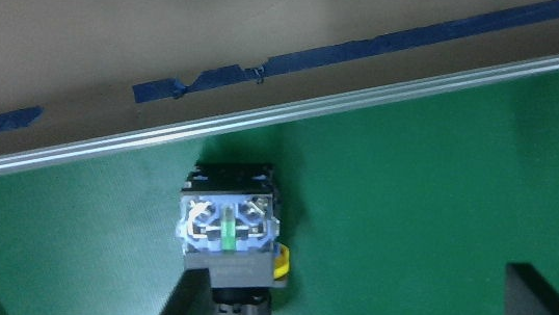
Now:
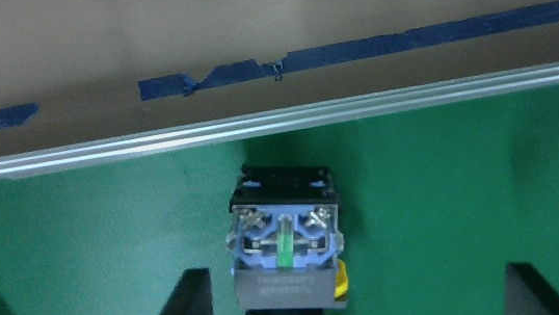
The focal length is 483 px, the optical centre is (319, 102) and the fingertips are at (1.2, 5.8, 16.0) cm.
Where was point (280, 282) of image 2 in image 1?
[224, 263]
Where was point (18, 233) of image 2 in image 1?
[0, 225]
